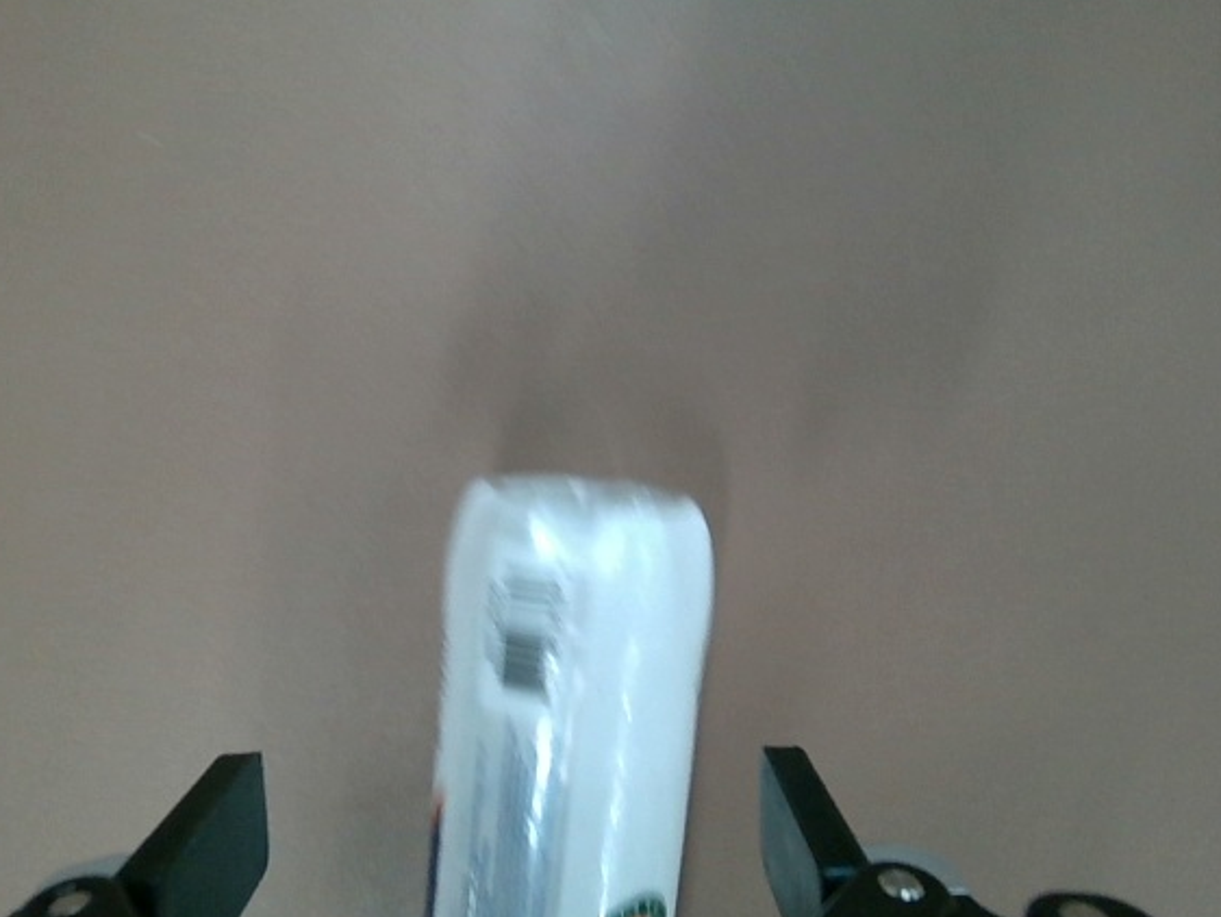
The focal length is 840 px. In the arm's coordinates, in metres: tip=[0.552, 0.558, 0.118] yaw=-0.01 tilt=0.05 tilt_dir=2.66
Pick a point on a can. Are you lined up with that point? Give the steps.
Can: pixel (574, 737)
Where the gripper would land: (529, 688)
Error right in the image ≈ 0.011 m
Error up in the image ≈ -0.013 m
Image right, in the arm's axes = (cos(yaw), sin(yaw)) = (cos(-0.01), sin(-0.01)) = (1.000, -0.010)
Image up, in the arm's axes = (-sin(yaw), cos(yaw)) = (0.010, 1.000)
Move = error right * image right + error up * image up = 0.011 * (1.000, -0.010) + (-0.013) * (0.010, 1.000) = (0.011, -0.013) m
Target = tip + move = (0.552, 0.558) + (0.011, -0.013) = (0.563, 0.545) m
Distance to move = sqrt(0.011^2 + (-0.013)^2) = 0.017 m
Lined up (within 0.02 m)? 0.017 < 0.02, so yes
